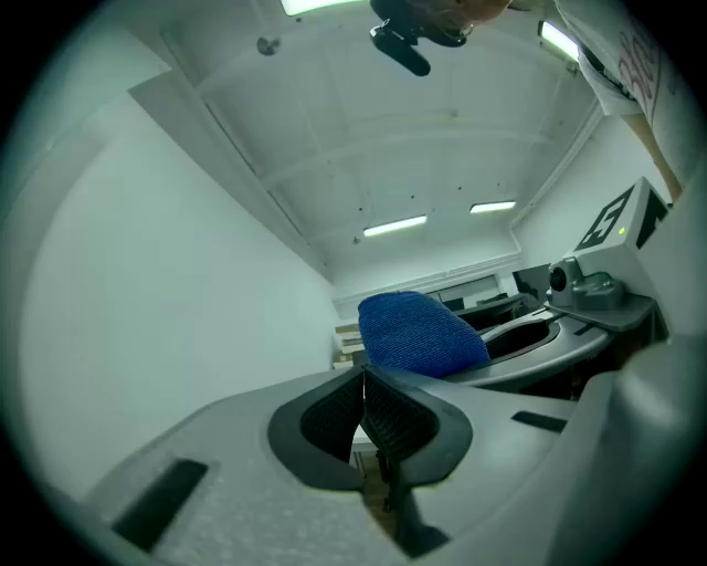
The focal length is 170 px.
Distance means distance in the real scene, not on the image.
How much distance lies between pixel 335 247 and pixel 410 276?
199.8 cm

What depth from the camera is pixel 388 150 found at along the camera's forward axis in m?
2.11

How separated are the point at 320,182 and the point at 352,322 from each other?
310.0cm

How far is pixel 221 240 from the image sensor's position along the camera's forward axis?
111.7 cm

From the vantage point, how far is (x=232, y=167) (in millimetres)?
1546

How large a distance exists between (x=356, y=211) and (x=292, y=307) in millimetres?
2281

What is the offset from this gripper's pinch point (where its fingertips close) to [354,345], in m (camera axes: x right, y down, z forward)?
(-0.104, 1.009, 2.679)

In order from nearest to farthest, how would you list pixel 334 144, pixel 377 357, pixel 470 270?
pixel 377 357 < pixel 334 144 < pixel 470 270

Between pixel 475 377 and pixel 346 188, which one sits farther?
pixel 346 188

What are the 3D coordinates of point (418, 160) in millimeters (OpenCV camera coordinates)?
(961, -2032, 2308)

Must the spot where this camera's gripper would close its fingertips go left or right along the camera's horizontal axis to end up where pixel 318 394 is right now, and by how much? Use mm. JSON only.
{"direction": "left", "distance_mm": 27}

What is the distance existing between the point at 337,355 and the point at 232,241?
2706mm

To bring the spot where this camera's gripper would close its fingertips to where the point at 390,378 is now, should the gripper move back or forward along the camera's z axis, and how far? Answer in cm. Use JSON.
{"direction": "back", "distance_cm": 2.6}

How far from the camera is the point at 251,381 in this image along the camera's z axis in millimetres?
1043

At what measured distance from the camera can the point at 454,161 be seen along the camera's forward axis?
2329 mm

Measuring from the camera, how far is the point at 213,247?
102.5 cm

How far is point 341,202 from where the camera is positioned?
2.96 metres

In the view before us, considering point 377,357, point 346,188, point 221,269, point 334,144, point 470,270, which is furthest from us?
point 470,270

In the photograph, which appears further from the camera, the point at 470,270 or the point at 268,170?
the point at 470,270

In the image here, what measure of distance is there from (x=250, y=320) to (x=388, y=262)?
3468mm

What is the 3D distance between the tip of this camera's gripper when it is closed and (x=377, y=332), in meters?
0.02

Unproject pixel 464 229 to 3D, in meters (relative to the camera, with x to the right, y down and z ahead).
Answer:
(2.793, -1.461, 3.925)

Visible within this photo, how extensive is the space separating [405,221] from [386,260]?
142.9 centimetres

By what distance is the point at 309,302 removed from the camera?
8.741 ft

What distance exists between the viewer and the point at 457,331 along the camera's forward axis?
9.9 centimetres

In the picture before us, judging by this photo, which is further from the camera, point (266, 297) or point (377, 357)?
point (266, 297)

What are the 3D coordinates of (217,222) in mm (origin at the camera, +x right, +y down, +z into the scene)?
(-1173, -506, 1087)
